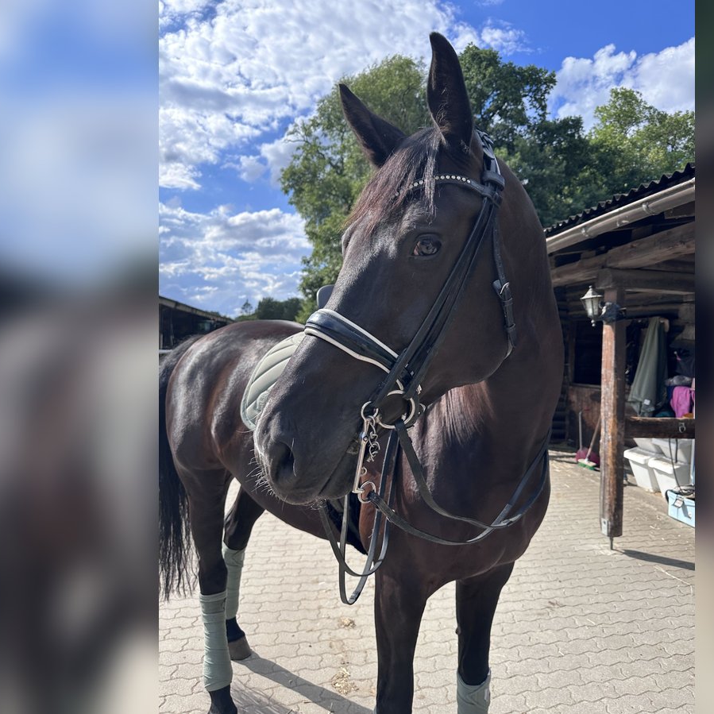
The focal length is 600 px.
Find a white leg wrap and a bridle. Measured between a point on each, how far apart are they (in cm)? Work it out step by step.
White leg wrap: pixel (215, 643), depth: about 162.9 cm
Bridle: pixel (411, 380), depth: about 98.3 cm
Difference in the image plane: about 91.5 cm
Depth difference = 162.9 - 98.3 = 64.6 cm
Straight-line distance = sqrt(difference in the image plane^2 + depth difference^2) = sqrt(91.5^2 + 64.6^2) = 112.0 cm
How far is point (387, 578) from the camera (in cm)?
120.5
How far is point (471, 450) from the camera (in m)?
1.172
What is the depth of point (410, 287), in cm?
98.1
